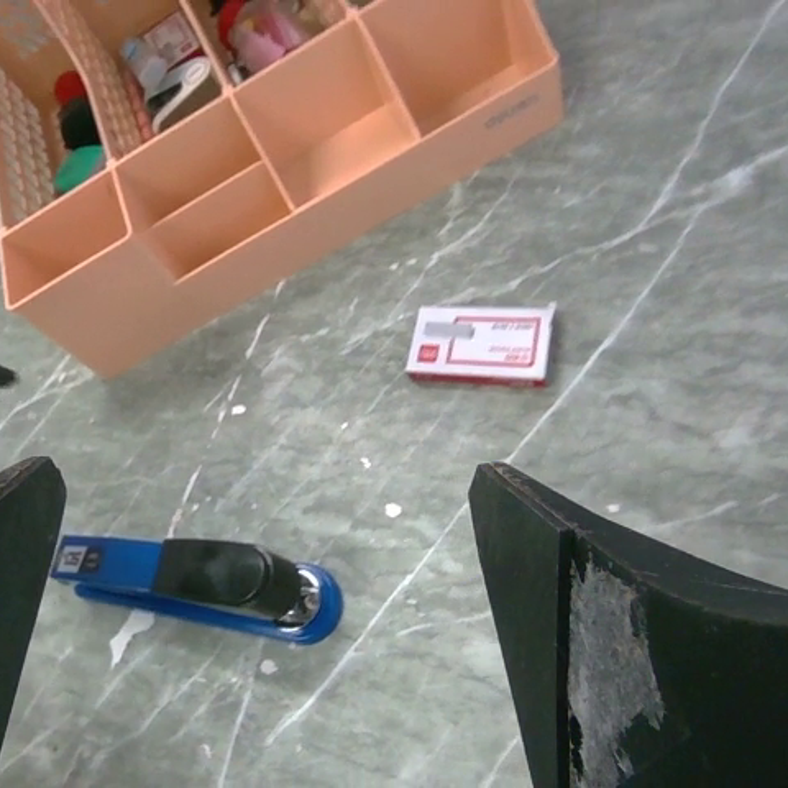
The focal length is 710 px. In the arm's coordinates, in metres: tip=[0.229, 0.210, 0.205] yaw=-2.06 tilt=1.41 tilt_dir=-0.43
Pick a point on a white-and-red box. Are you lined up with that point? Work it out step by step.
White-and-red box: at (480, 343)
Where the gripper would land, going straight down: (459, 647)
Offset right in the image ≈ 0.030 m
Offset up in the image ≈ 0.141 m
Image right, in the arm's axes = (cos(yaw), sin(yaw)) = (cos(-2.06), sin(-2.06)) = (-0.470, -0.883)
Image up, in the arm's axes = (-sin(yaw), cos(yaw)) = (0.883, -0.470)
Move = offset right * image right + offset up * image up = 0.030 * (-0.470, -0.883) + 0.141 * (0.883, -0.470) = (0.110, -0.093) m
Goal = tip + move = (0.229, 0.210) + (0.110, -0.093) = (0.339, 0.117) m
Distance to move = sqrt(0.110^2 + (-0.093)^2) = 0.144 m
Lined up (within 0.02 m)? 0.144 >= 0.02, so no
